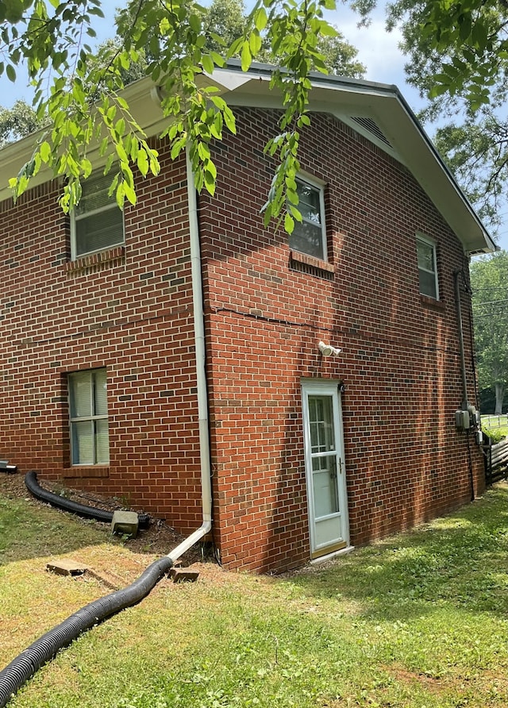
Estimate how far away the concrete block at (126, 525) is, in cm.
667.2
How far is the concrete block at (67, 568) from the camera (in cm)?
561.3
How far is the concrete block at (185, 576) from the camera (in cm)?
590.2
